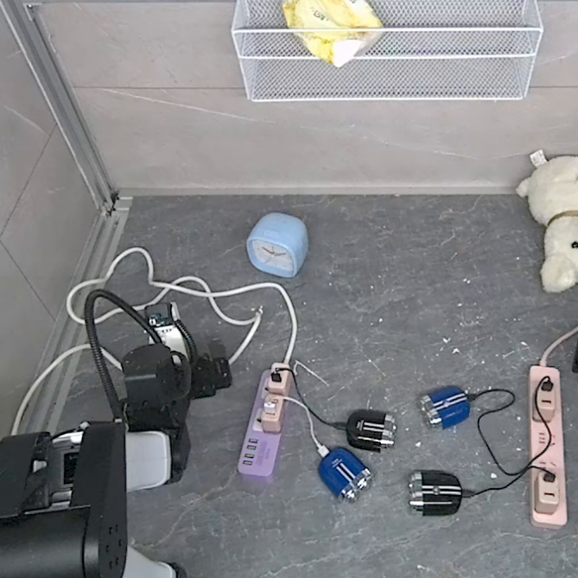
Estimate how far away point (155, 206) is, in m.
1.222
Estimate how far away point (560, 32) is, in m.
1.007
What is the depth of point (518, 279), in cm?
110.3
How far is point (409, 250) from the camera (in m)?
1.143
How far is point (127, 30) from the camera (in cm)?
100.8
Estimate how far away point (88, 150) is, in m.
1.168
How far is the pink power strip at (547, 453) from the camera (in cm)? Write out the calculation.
Edges: (544, 379), (550, 527)
Real span ≈ 19.1 cm
Apparent span = √((550 - 544)² + (527 - 379)²) = 148 px
Focal length ≈ 630 px
Depth = focal length × real span / apparent span = 630 × 19.1 / 148 = 81.3 cm
